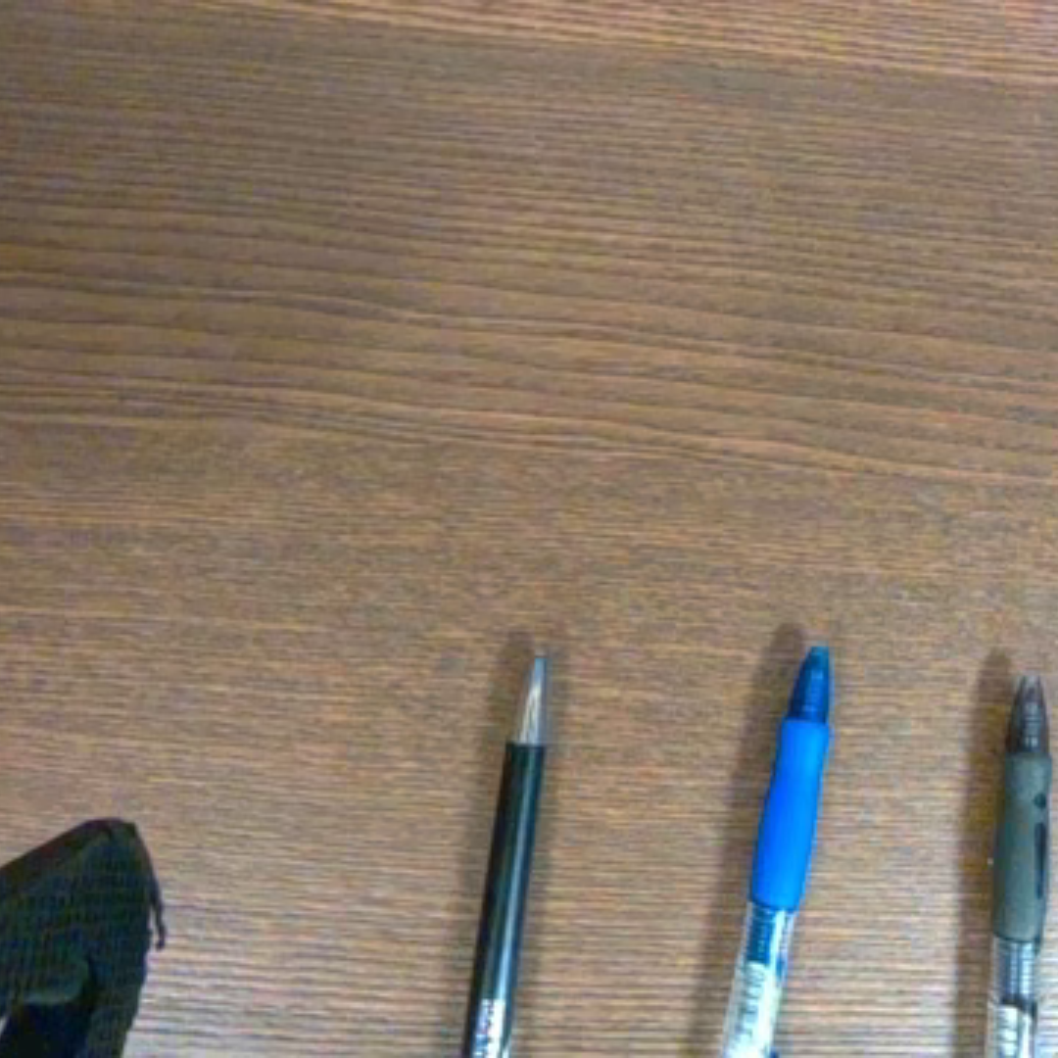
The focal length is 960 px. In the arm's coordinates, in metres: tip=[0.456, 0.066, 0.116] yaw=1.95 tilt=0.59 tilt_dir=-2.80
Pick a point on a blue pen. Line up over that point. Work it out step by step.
Blue pen: at (789, 818)
Where the gripper would land: (613, 752)
Error right in the picture ≈ 0.038 m
Error up in the picture ≈ -0.013 m
Picture right, in the arm's axes = (cos(yaw), sin(yaw)) = (cos(1.95), sin(1.95)) = (-0.370, 0.929)
Picture up, in the arm's axes = (-sin(yaw), cos(yaw)) = (-0.929, -0.370)
Move = error right · picture right + error up · picture up = 0.038 · (-0.370, 0.929) + (-0.013) · (-0.929, -0.370) = (-0.002, 0.040) m
New position = tip + move = (0.456, 0.066) + (-0.002, 0.040) = (0.454, 0.106) m
Length of the move = √((-0.002)² + 0.040²) = 0.040 m
Lined up before the move (within 0.02 m)? 0.040 ≥ 0.02, so no
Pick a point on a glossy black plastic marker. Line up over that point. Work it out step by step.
Glossy black plastic marker: at (515, 827)
Where the gripper would land: (613, 752)
Error right in the picture ≈ -0.022 m
Error up in the picture ≈ -0.016 m
Picture right, in the arm's axes = (cos(yaw), sin(yaw)) = (cos(1.95), sin(1.95)) = (-0.370, 0.929)
Picture up, in the arm's axes = (-sin(yaw), cos(yaw)) = (-0.929, -0.370)
Move = error right · picture right + error up · picture up = -0.022 · (-0.370, 0.929) + (-0.016) · (-0.929, -0.370) = (0.023, -0.015) m
New position = tip + move = (0.456, 0.066) + (0.023, -0.015) = (0.479, 0.051) m
Length of the move = √(0.023² + (-0.015)²) = 0.027 m
Lined up before the move (within 0.02 m)? 0.027 ≥ 0.02, so no
